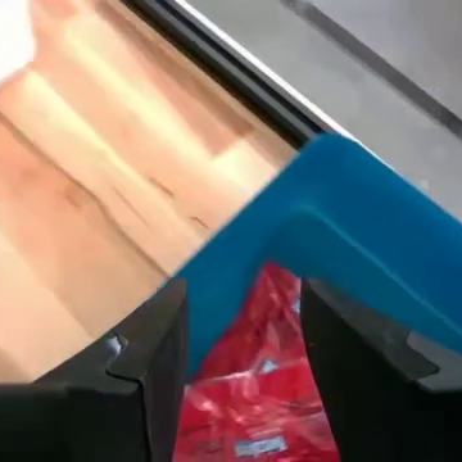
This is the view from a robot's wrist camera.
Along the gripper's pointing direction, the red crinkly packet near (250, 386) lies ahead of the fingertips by 3 inches.
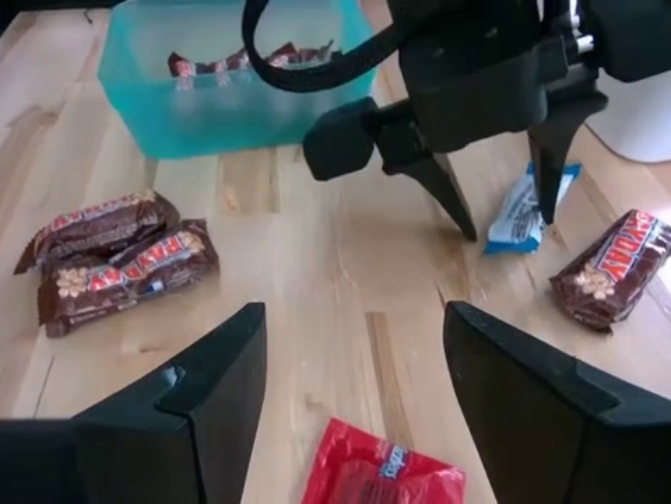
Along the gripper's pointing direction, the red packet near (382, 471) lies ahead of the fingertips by 2 inches.
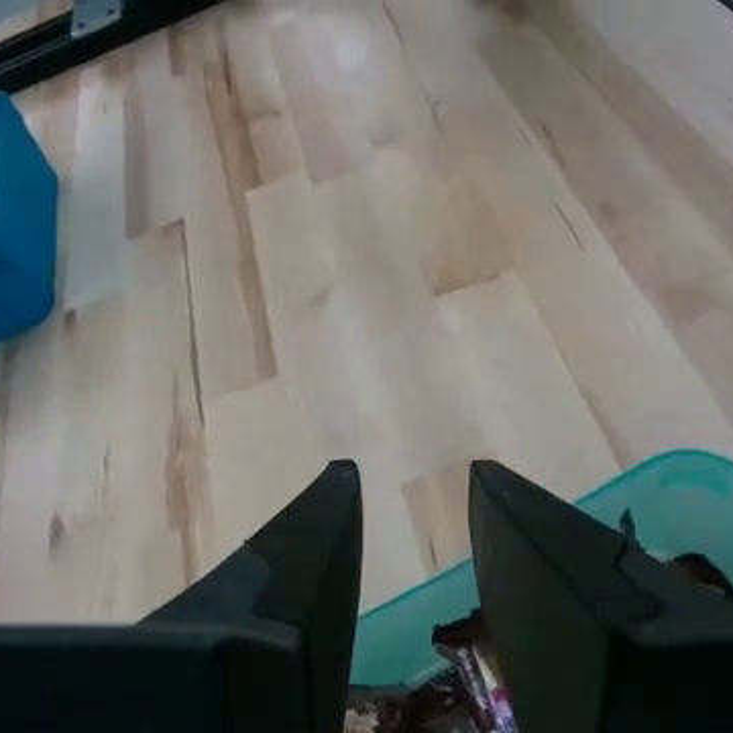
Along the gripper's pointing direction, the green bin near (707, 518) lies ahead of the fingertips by 3 inches.
